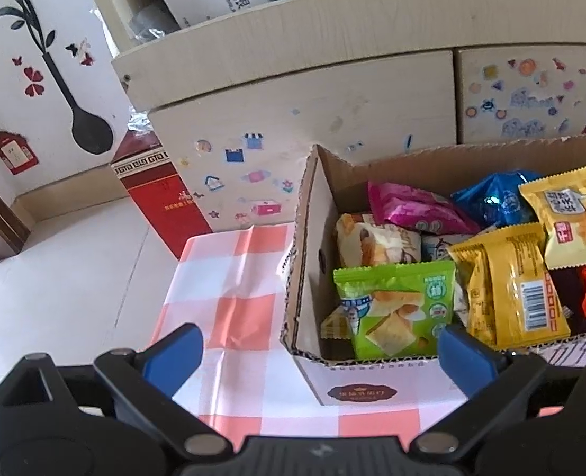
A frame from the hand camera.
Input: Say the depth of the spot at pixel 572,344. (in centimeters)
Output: The depth is 16.7 cm.
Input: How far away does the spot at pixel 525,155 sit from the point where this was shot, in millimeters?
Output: About 302 mm.
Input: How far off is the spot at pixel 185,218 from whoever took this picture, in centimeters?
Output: The depth is 67.2 cm.
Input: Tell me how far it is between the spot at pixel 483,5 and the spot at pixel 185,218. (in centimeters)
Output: Around 56.8 cm.
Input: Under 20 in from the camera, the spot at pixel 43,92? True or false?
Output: false
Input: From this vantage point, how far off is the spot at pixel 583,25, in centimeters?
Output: Roughly 21.6 cm from the viewpoint.
